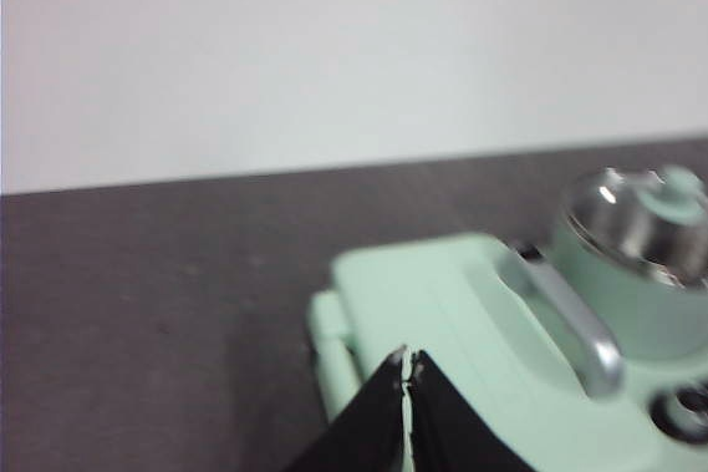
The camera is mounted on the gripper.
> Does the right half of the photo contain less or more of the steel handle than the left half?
more
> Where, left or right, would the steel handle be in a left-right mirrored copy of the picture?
left
